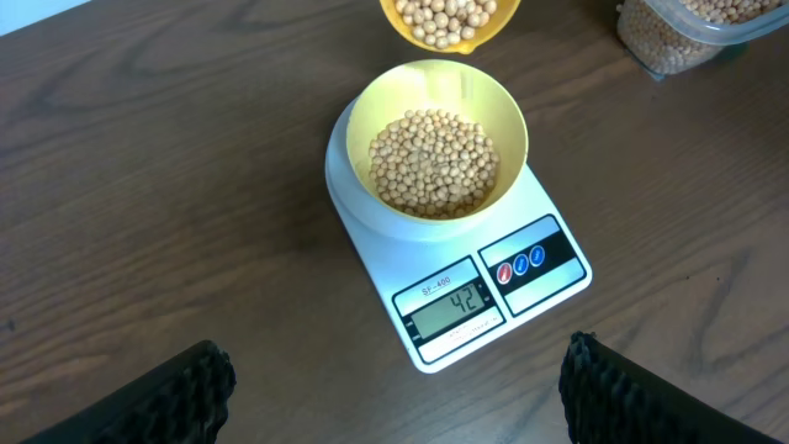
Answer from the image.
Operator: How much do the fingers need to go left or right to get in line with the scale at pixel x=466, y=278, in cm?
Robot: right 5.1cm
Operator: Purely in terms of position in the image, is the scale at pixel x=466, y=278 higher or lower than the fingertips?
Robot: higher
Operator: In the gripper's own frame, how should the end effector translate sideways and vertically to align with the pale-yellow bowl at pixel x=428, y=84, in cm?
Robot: right 2.3cm and up 3.4cm
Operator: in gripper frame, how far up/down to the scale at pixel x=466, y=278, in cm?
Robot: down 9.5cm
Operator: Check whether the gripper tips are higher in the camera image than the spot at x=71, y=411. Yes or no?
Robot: yes
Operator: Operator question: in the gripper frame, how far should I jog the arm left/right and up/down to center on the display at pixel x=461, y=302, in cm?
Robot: right 4.7cm and down 10.9cm
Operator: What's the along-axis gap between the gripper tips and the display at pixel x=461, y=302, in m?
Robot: ~0.167m
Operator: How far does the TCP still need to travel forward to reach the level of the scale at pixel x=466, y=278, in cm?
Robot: ~17.8cm
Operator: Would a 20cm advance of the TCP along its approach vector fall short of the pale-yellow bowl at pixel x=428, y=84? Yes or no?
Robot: yes
